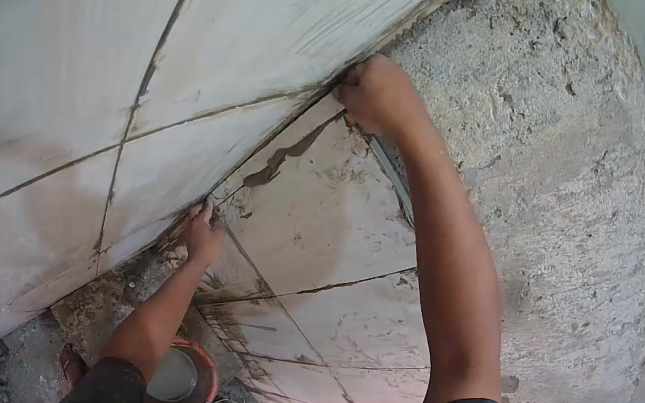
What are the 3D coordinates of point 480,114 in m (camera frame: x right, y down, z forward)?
(0.193, -0.101, 0.303)

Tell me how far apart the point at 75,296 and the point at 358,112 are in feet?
3.446

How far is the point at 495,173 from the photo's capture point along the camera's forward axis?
322mm

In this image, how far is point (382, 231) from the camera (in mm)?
430

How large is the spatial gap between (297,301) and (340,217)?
0.279 m

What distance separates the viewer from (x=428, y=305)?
27.4 cm

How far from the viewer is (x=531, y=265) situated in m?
0.340

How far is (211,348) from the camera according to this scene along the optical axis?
3.427 ft

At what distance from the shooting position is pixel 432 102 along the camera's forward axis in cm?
32.9

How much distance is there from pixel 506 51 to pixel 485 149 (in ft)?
0.400

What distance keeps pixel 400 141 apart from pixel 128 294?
104.7 cm

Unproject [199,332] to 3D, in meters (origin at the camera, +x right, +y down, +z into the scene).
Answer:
(-0.496, 0.555, 1.057)

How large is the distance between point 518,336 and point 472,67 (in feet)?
1.419

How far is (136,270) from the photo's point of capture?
0.905 metres

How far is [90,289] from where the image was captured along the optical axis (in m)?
0.751

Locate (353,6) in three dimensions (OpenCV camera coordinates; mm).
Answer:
(26, -132, 167)

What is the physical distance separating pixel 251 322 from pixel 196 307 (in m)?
0.349

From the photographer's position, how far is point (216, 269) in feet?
2.559
